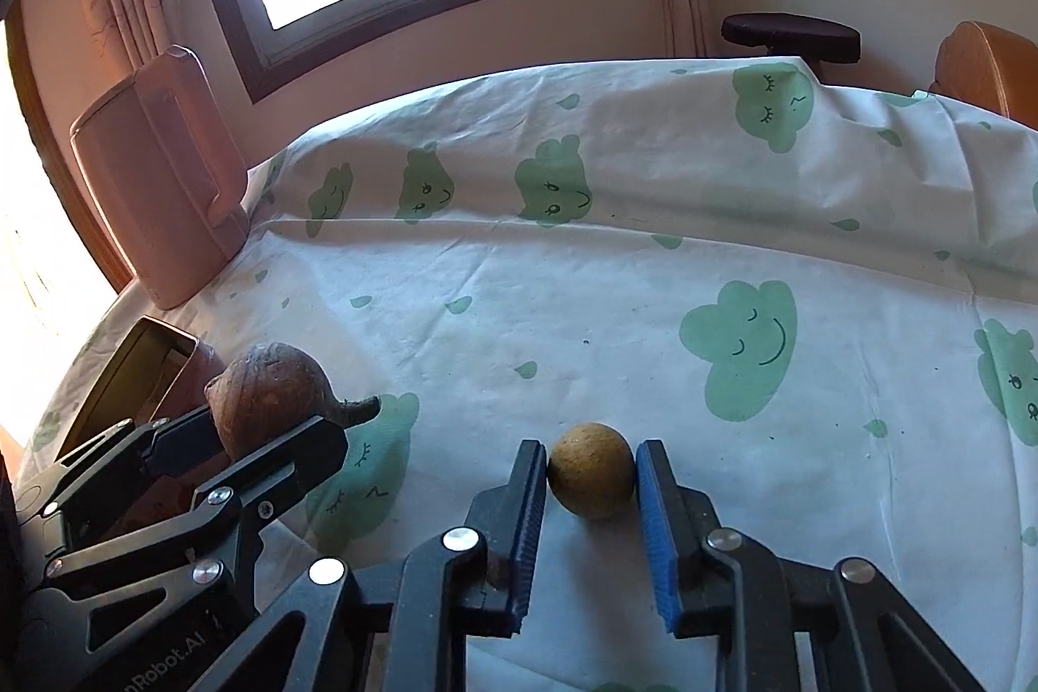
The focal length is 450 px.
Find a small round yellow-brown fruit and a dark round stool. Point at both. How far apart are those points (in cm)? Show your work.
Small round yellow-brown fruit: at (591, 462), depth ≈ 11.6 cm
Dark round stool: at (818, 41), depth ≈ 125.6 cm
Gap in the image plane ≈ 146.0 cm
Depth gap = 125.6 - 11.6 = 114.0 cm
Straight-line distance = sqrt(gap in the image plane^2 + depth gap^2) = sqrt(146.0^2 + 114.0^2) = 185.2 cm
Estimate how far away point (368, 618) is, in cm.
6.2
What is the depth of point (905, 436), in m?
0.118
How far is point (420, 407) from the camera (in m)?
0.162
